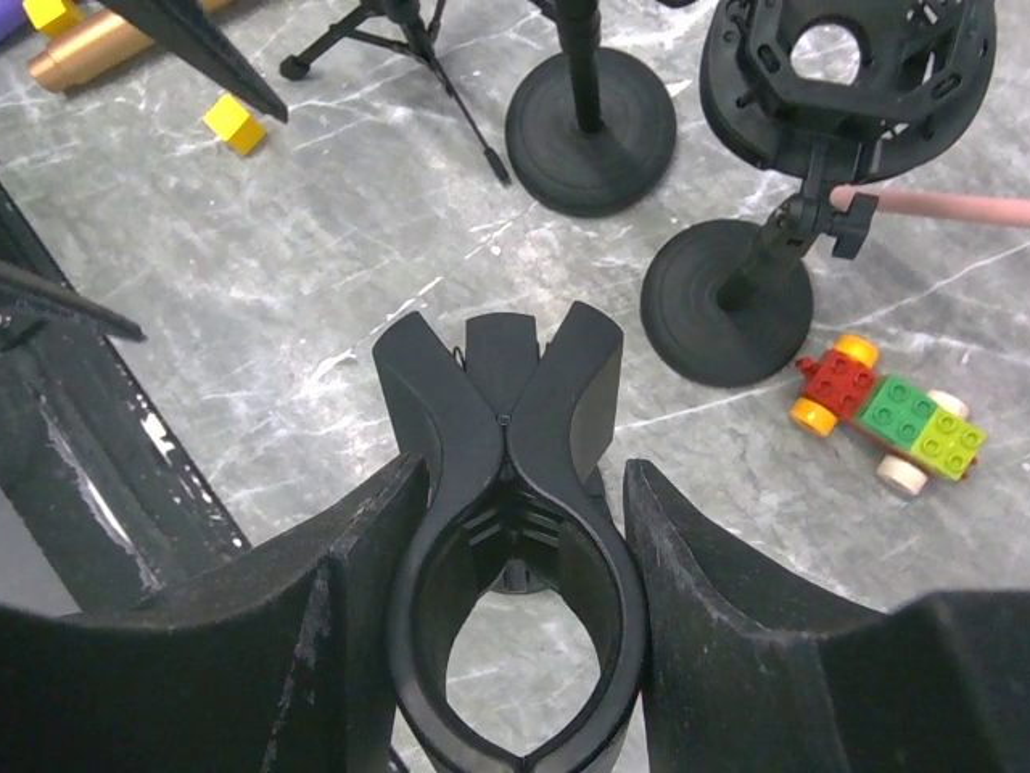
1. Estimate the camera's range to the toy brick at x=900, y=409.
The camera is 40.2 centimeters from the toy brick at x=900, y=409.
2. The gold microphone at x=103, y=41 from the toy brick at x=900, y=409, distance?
Around 58.3 centimeters, point to point.
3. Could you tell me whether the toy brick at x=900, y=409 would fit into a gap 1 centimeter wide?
No
